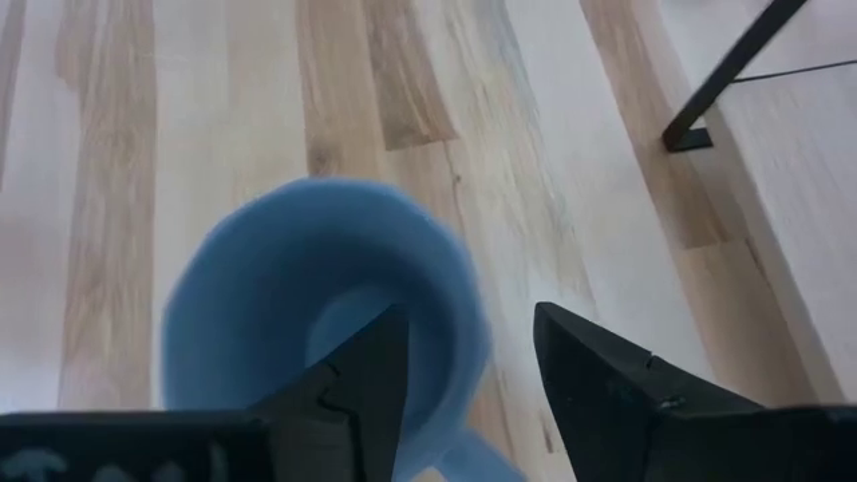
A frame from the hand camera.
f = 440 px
Which direction, left or right from the camera's perspective, does the handle near column 472, row 462 travel if someone pushes it directly away from the thin dark bar near column 688, row 115?
Answer: left
Using only one horizontal arrow key, which one, left or right, walks a crosshair from the thin dark bar near column 688, row 115 onto the blue-grey mug near column 331, row 249?
Answer: left
Horizontally in the camera view, the space between the blue-grey mug near column 331, row 249 and the handle near column 472, row 462 lies on which side of the handle near column 472, row 462, left or right?
Answer: left
If objects in the photo were listed from top to bottom, which of the thin dark bar near column 688, row 115 or the handle near column 472, row 462 would come earlier?
Answer: the thin dark bar
